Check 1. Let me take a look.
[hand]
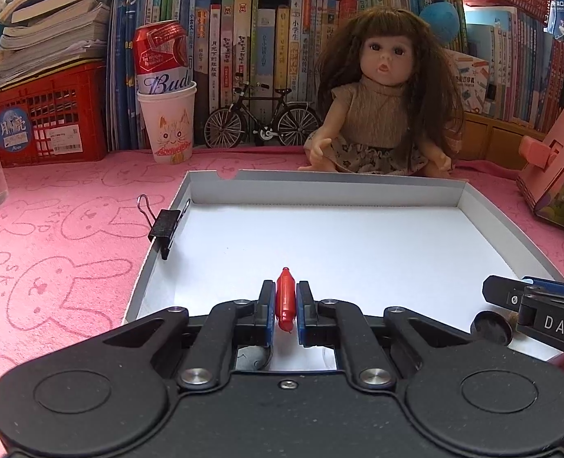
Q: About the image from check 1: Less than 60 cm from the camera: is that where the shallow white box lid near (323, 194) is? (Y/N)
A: Y
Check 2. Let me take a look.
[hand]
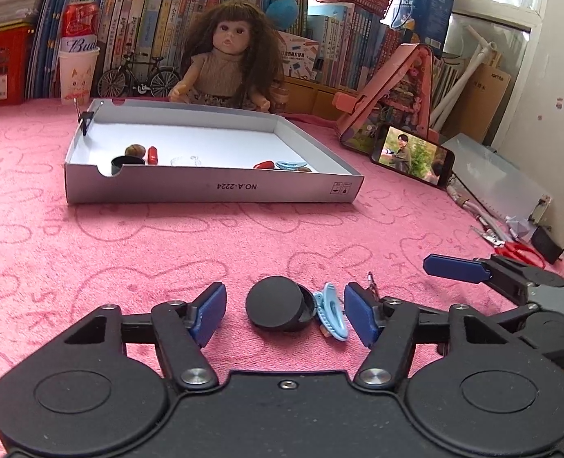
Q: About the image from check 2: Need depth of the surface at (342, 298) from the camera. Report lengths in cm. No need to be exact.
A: Roughly 21 cm
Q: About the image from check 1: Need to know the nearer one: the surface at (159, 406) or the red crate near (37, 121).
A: The surface at (159, 406)
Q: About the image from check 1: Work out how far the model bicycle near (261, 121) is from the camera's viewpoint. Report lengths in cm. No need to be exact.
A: Roughly 42 cm
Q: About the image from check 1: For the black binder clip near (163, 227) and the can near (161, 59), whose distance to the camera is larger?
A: The can
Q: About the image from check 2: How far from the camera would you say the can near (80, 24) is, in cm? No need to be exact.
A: Roughly 32 cm
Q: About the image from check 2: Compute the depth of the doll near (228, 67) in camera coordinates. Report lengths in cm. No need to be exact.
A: Roughly 48 cm
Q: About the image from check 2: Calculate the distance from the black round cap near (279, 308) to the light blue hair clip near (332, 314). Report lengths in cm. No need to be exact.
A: Roughly 4 cm
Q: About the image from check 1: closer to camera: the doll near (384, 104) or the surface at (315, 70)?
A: The doll near (384, 104)
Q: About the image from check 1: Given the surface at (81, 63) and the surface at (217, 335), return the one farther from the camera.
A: The surface at (81, 63)
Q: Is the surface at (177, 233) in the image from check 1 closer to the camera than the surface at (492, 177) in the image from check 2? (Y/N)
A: Y
